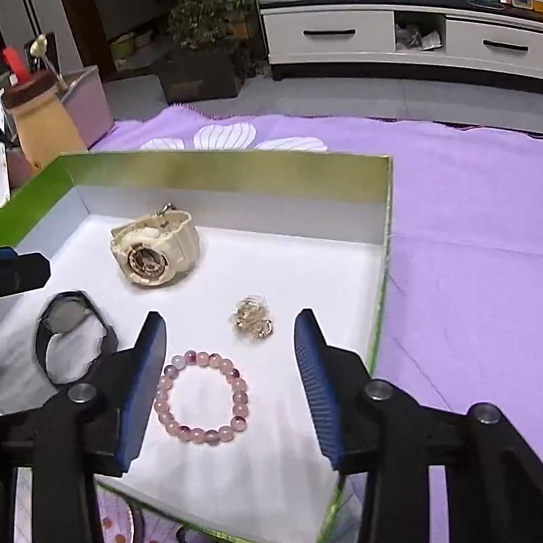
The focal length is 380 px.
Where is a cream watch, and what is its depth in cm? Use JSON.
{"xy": [154, 249], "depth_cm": 24.1}
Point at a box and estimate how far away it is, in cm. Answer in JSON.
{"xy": [293, 229], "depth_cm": 26.7}
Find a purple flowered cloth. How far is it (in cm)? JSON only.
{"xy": [540, 292], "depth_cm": 18.5}
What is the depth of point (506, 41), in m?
1.166
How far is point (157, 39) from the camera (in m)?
3.304
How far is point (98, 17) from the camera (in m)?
2.359
